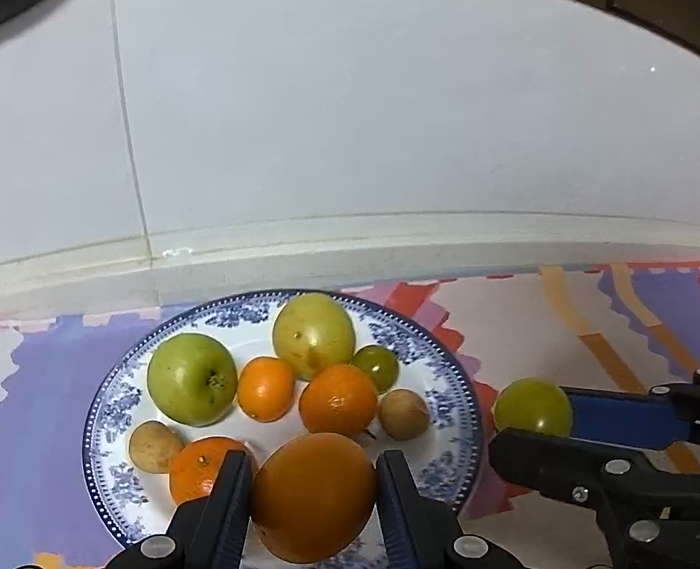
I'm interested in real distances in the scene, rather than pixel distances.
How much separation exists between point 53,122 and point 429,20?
9.96 inches

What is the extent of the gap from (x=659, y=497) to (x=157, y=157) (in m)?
0.307

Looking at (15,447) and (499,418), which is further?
(15,447)

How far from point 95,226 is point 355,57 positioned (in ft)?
0.694

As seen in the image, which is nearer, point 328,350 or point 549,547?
point 549,547

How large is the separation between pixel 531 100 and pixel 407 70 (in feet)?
0.335

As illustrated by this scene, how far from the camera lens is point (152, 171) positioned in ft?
0.907

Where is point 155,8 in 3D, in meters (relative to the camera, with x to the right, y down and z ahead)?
(-0.111, -0.173, 0.220)

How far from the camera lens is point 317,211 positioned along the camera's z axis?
32.2 cm

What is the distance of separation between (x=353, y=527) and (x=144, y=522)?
12.4 cm

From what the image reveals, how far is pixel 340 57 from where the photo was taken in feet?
0.872

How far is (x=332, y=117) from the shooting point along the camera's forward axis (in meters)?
0.287

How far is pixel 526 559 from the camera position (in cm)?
17.2

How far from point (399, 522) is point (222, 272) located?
0.256 metres

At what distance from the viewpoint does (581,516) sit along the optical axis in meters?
0.190

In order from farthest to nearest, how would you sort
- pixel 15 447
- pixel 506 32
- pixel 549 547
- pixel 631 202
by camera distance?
pixel 631 202
pixel 506 32
pixel 15 447
pixel 549 547

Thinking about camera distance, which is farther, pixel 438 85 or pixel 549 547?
pixel 438 85

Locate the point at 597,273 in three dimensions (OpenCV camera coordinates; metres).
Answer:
(0.231, -0.017, 0.379)

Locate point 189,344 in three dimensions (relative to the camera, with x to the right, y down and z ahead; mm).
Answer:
(-82, 30, 221)

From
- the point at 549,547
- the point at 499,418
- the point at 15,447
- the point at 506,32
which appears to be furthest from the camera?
the point at 506,32

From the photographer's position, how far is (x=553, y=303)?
0.348 meters

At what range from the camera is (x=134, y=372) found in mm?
251

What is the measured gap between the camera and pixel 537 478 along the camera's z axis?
11.7 centimetres
